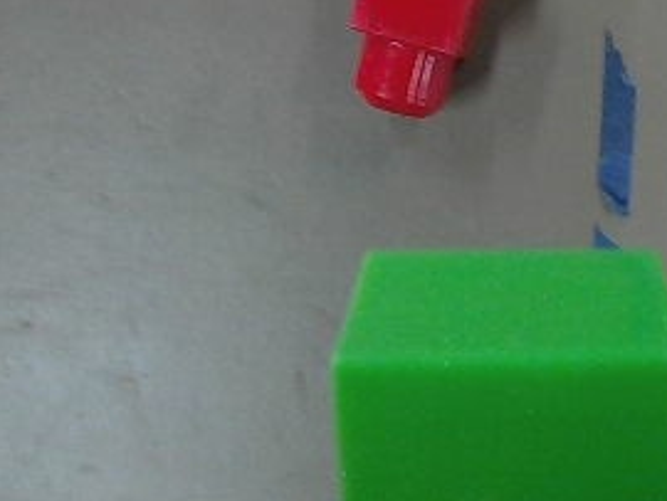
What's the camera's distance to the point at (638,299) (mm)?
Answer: 136 mm
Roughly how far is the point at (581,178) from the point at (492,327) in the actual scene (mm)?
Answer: 215 mm
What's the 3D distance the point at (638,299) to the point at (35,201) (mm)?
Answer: 275 mm
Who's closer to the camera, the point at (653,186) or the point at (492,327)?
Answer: the point at (492,327)
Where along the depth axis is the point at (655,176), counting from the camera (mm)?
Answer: 331 mm
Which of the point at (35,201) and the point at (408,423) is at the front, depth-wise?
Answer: the point at (408,423)
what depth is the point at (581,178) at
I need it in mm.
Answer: 336 mm
